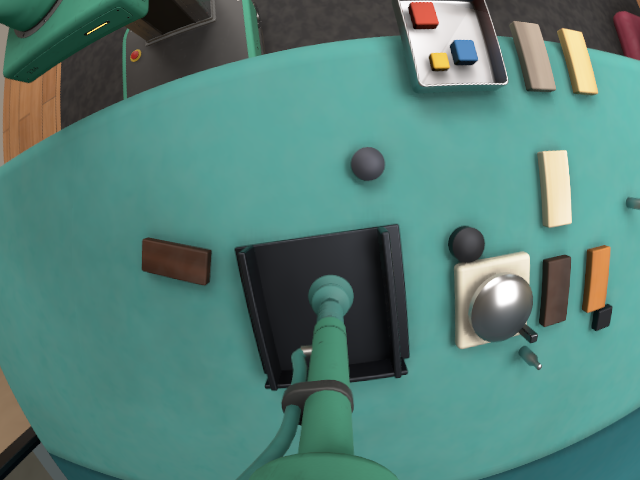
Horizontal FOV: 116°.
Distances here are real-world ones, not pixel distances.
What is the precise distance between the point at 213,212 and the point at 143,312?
213 mm

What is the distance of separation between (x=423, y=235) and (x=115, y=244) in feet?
1.522

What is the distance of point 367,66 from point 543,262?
38.0 centimetres

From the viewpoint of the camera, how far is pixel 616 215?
14.73 inches

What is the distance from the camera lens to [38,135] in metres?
1.181

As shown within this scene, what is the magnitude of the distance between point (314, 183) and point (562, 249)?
1.296ft

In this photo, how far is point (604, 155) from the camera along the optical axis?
1.177ft

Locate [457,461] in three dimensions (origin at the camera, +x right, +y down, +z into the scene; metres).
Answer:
(0.271, 0.437, 0.475)

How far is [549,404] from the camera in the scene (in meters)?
0.444

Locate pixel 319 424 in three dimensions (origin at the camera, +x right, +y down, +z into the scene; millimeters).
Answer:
(0, 59, 89)

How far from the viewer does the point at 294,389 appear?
0.358 feet

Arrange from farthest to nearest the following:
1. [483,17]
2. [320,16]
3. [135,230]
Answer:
[320,16]
[135,230]
[483,17]

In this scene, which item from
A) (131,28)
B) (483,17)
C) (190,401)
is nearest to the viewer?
(483,17)

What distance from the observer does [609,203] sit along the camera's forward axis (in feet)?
1.220

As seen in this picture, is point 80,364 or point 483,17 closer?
point 483,17

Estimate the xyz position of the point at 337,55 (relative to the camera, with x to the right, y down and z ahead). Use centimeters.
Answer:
(2.3, -24.3, 36.8)

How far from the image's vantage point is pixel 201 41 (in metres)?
0.824

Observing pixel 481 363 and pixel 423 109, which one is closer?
pixel 423 109

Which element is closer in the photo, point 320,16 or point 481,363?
point 481,363

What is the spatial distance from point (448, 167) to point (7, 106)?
239.0 centimetres

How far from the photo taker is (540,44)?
32.2cm

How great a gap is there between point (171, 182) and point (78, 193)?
197 millimetres

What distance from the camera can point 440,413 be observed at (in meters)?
0.453
